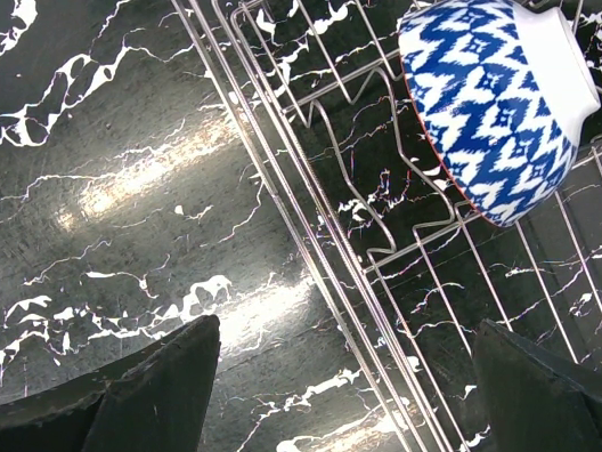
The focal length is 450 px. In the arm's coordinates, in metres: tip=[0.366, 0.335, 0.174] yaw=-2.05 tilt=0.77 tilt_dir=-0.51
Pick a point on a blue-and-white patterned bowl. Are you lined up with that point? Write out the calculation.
Blue-and-white patterned bowl: pixel (491, 102)
Spot straight below the gripper: (339, 276)
Gap right in the picture ~ 0.060 m
Gap up in the picture ~ 0.082 m
Picture right, in the arm's axes = (cos(yaw), sin(yaw)) = (cos(-2.05), sin(-2.05)) = (-0.461, -0.887)
Picture up, in the arm's axes = (-sin(yaw), cos(yaw)) = (0.887, -0.461)
Move = gap right * picture right + gap up * picture up = 0.060 * (-0.461, -0.887) + 0.082 * (0.887, -0.461) = (0.045, -0.091) m
Goal = tip + move = (0.366, 0.335) + (0.045, -0.091) = (0.411, 0.244) m
Length of the move = sqrt(0.045**2 + (-0.091)**2) = 0.102 m
Lined up (within 0.02 m)? 0.102 >= 0.02, so no
